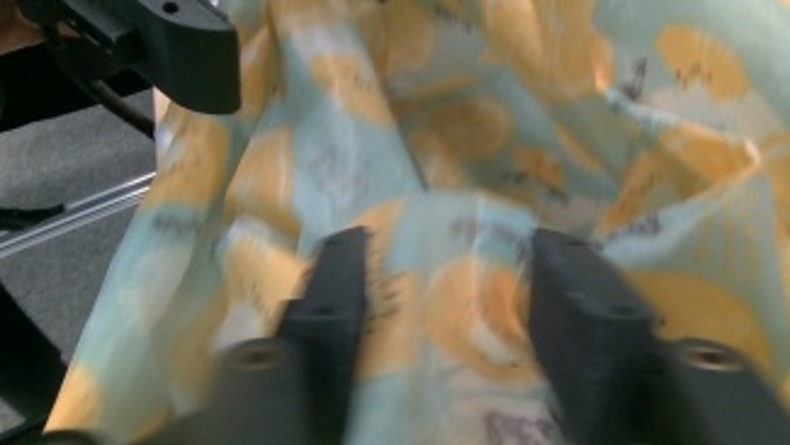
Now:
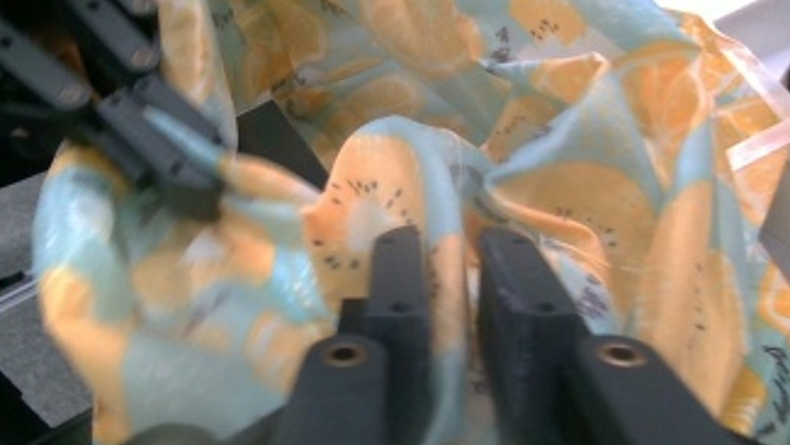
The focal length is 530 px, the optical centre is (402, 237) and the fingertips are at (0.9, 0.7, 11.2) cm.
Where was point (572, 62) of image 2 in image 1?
[715, 138]
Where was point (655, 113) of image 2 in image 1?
out of view
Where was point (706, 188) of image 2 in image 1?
out of view
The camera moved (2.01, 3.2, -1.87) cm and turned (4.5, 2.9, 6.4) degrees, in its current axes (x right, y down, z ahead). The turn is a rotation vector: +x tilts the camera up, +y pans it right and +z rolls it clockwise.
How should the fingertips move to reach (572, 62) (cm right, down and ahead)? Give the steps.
Match in image 1: (715, 138)
Lens distortion: small
With the camera's turn undone = (715, 138) rotated by (-4.5, -2.9, -6.4) degrees = (666, 151)
Shift in x = 666 - 572 = 94 px
Pixels from centre = 666 - 402 = 264 px
Depth = (focal length × move right - pixels from centre × move ahead) / shift = (530 × 2.01 - 264 × (-1.87)) / 94 = (1065.3 - (-493.68)) / 94 = 1558.98 / 94 = 16.6 cm
Right of the camera = (x - centre x) × depth / focal length = (572 - 402) × 16.6 / 530 = 5.3 cm
Down from the camera = (y - centre y) × depth / focal length = (62 - 237) × 16.6 / 530 = -5.5 cm
From the fingertips = (right, down, depth) - fingertips = (5.3, -5.5, 16.6) - (0.9, 0.7, 11.2) = (4.4, -6.2, 5.4) cm
Would closing now pinch that exact spot? no
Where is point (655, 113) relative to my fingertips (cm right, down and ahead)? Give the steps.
Match in image 1: out of view, so can't triangulate
Depth ≈ 14.5 cm
Right of the camera = (x - centre x) × depth / focal length = (655 - 402) × 14.5 / 530 = 6.9 cm
Down from the camera = (y - centre y) × depth / focal length = (113 - 237) × 14.5 / 530 = -3.4 cm
From the fingertips = (right, down, depth) - fingertips = (6.9, -3.4, 14.5) - (0.9, 0.7, 11.2) = (6.0, -4.1, 3.3) cm
Would closing now pinch that exact spot? no
